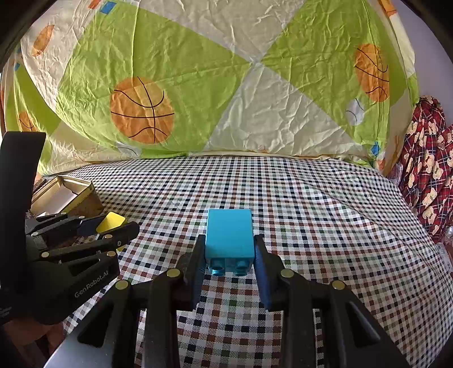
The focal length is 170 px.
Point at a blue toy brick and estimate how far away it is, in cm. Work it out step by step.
Location: (230, 245)
Edge pixels: (206, 242), (253, 242)
Size in the image = 253 − 206 = 47 px
Physical size ≈ 3.1 cm
Depth = focal length × physical size ÷ size in the image = 170 × 3.1 ÷ 47 = 11.2 cm
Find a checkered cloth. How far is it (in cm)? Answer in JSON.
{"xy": [334, 219], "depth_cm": 21.9}
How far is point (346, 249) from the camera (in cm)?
17.4
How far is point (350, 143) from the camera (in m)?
0.337
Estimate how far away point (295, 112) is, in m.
0.312
